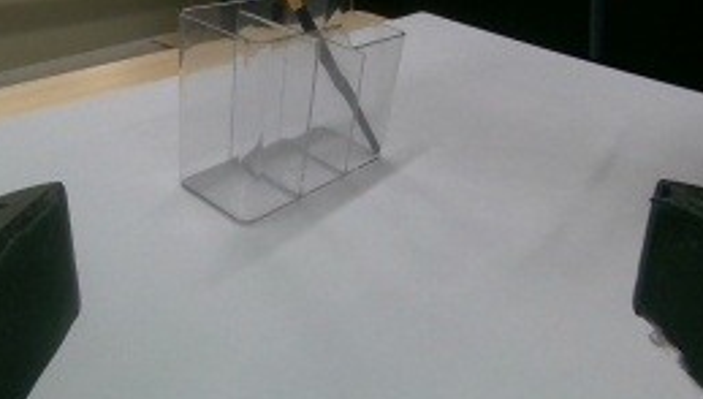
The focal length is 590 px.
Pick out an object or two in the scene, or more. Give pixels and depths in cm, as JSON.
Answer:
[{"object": "holder", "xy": [264, 112], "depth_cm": 27.7}]

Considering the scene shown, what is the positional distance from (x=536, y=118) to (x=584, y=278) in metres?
0.207

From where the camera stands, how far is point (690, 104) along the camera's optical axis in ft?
1.833

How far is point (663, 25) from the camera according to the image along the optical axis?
113.9 cm

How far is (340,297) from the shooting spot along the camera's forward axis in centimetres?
27.4

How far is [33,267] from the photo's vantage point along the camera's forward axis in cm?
7.1

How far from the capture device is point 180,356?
9.06 inches

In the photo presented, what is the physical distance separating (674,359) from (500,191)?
0.451 feet

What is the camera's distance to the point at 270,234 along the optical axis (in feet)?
1.000

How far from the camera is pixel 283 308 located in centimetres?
26.2

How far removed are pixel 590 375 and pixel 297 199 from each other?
0.168 meters

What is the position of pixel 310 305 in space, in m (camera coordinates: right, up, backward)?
(-0.019, -0.047, -0.266)

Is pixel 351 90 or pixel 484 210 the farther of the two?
pixel 484 210

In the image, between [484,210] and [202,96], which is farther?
[484,210]

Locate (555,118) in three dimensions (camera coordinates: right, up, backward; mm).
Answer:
(165, 67, -495)

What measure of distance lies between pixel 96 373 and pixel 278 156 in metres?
0.133

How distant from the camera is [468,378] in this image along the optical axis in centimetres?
24.5

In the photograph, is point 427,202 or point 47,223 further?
point 427,202
